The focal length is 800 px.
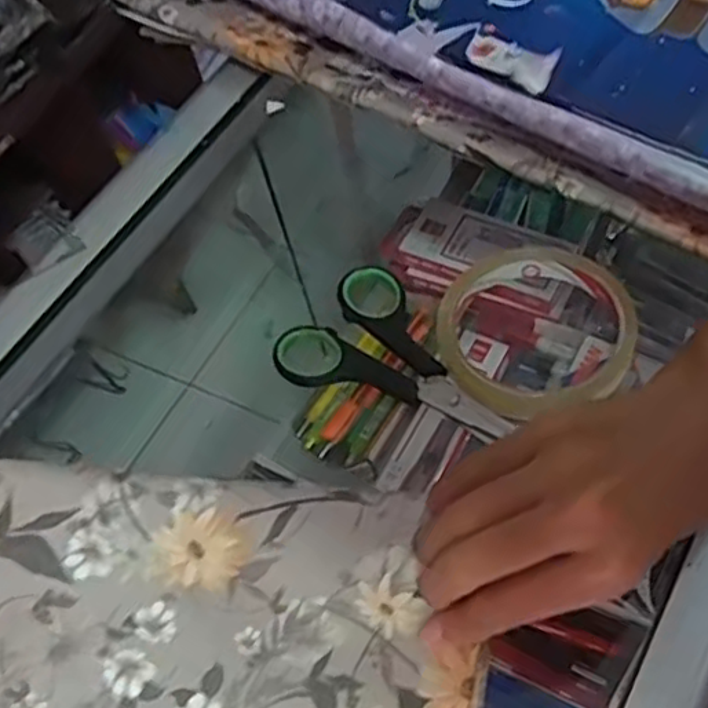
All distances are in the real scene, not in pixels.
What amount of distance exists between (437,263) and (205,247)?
1.174 metres

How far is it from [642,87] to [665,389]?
0.744 feet

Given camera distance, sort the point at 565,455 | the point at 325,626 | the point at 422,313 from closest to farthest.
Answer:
the point at 565,455, the point at 325,626, the point at 422,313

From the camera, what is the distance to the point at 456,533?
252mm

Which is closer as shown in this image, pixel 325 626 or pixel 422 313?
pixel 325 626

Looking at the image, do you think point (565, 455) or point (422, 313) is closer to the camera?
point (565, 455)

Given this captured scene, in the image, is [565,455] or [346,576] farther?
[346,576]

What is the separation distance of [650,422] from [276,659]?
15.5cm

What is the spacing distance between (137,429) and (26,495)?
4.749ft

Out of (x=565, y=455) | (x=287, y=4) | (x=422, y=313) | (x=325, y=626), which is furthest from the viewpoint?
(x=422, y=313)

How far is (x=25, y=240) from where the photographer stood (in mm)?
1543

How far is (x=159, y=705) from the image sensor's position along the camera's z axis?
26.7 centimetres

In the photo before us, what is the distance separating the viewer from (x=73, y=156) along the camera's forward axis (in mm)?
1422

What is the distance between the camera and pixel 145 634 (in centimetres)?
27.5

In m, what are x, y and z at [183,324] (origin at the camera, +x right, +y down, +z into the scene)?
(-0.342, -0.049, 1.741)

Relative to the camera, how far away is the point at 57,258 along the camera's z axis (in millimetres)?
444

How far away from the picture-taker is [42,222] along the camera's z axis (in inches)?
62.41

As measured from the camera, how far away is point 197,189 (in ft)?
5.584

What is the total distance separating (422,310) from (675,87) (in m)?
0.273

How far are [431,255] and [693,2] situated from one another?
24.3 cm

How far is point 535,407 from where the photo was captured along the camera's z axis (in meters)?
0.350

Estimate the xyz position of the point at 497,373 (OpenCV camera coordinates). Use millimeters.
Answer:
(114, 18, 615)

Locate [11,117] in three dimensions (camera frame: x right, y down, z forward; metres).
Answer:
(-0.494, -0.336, 1.319)
